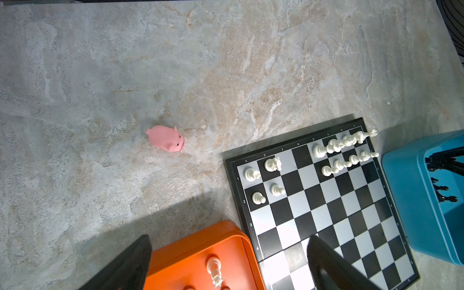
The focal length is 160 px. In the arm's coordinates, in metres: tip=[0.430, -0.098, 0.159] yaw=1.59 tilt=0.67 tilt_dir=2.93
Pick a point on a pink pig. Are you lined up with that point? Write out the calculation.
Pink pig: at (165, 138)
Where the gripper would land, going straight down: (207, 206)
Gap right in the picture ≈ -0.059 m
Gap up in the picture ≈ 0.085 m
Picture right, in the arm's axes = (cos(yaw), sin(yaw)) = (cos(1.59), sin(1.59)) = (-0.019, 1.000)
Picture up, in the arm's axes = (-sin(yaw), cos(yaw)) = (-1.000, -0.019)
Move = gap right × picture right + gap up × picture up = -0.059 × (-0.019, 1.000) + 0.085 × (-1.000, -0.019) = (-0.084, -0.061) m
New position = tip + move = (0.430, -0.098) + (-0.084, -0.061) = (0.346, -0.159) m
Distance to move = √((-0.084)² + (-0.061)²) = 0.104 m
Lined up (within 0.02 m)? 0.104 ≥ 0.02, so no
